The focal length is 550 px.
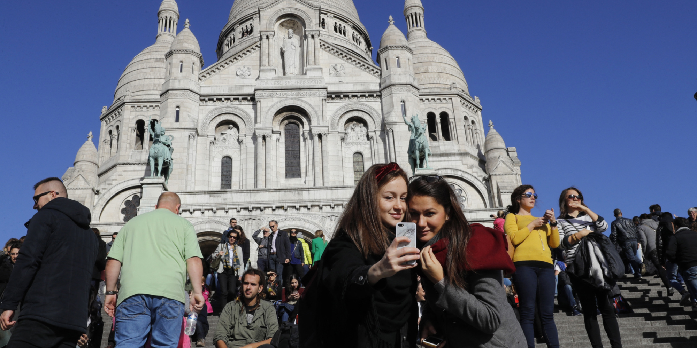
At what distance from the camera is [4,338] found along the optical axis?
6.18 meters

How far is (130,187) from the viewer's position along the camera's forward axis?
29234 millimetres

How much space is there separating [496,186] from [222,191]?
14780 mm

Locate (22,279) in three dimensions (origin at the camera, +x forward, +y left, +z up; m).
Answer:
(4.93, 2.93, -0.95)

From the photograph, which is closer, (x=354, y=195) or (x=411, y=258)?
(x=411, y=258)

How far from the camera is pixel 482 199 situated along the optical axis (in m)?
28.4

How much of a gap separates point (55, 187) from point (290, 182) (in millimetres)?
19310

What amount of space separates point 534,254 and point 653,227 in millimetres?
8906

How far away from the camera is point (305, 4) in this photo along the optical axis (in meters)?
29.3

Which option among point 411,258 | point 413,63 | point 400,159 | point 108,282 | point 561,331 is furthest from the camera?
point 413,63

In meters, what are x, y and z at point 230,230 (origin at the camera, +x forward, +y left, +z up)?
(12.12, 2.61, -1.26)

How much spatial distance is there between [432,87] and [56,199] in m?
31.4

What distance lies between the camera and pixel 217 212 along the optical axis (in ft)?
67.5

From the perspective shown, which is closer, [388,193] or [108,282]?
[388,193]

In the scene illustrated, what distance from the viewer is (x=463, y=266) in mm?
3285

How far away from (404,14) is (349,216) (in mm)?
40140

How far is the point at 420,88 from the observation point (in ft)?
114

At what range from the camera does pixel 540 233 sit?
20.0 feet

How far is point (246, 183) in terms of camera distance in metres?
24.7

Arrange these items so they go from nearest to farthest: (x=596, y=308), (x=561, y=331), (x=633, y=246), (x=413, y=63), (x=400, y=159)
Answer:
(x=596, y=308)
(x=561, y=331)
(x=633, y=246)
(x=400, y=159)
(x=413, y=63)

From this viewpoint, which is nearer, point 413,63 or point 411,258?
point 411,258

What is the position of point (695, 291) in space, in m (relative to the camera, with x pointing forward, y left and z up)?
(9.10, -5.75, -1.95)

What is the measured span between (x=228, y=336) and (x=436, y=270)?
3.99 meters
